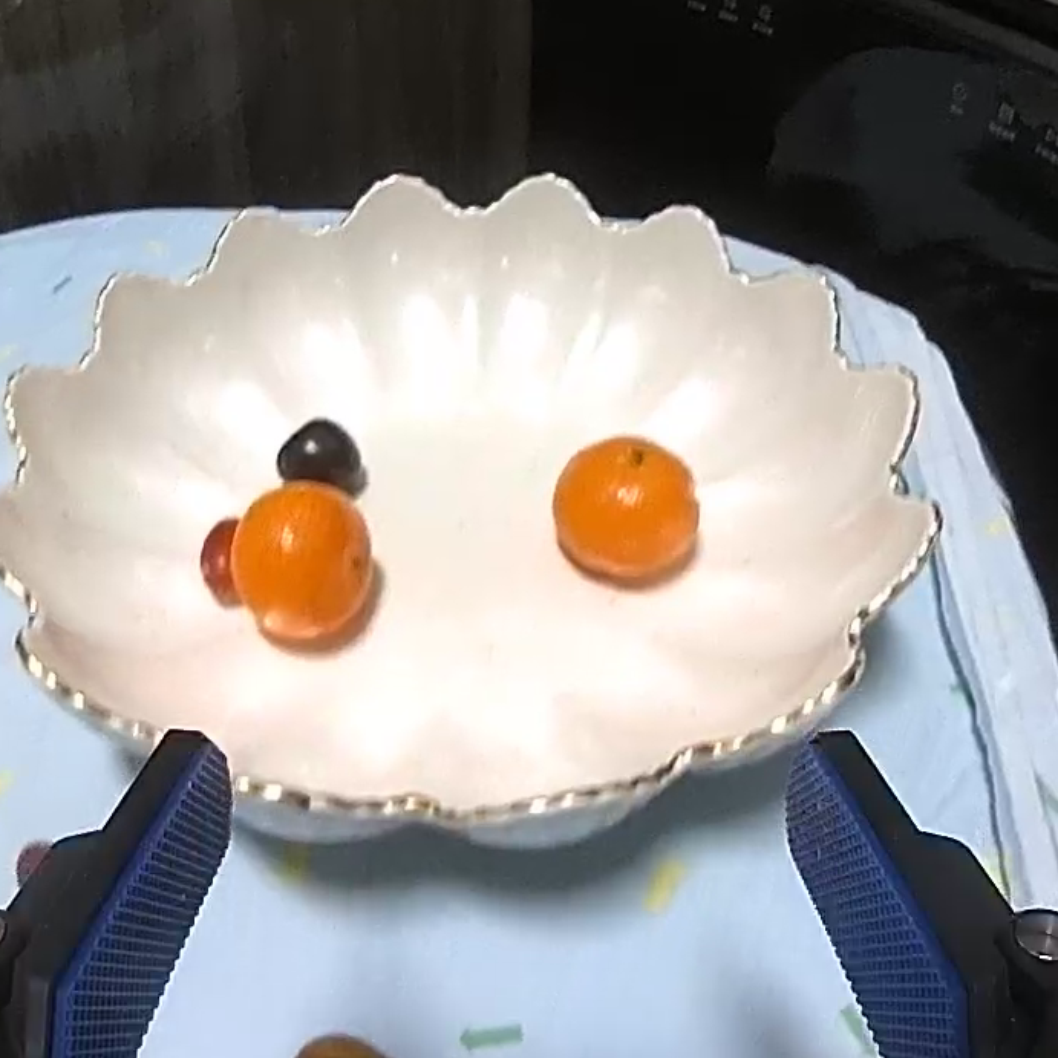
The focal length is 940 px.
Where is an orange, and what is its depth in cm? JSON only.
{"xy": [626, 502], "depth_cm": 28.0}
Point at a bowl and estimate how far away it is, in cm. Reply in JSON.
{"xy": [507, 697], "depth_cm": 26.4}
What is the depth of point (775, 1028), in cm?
19.3
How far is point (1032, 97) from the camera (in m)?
0.359
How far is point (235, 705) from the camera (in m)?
0.255
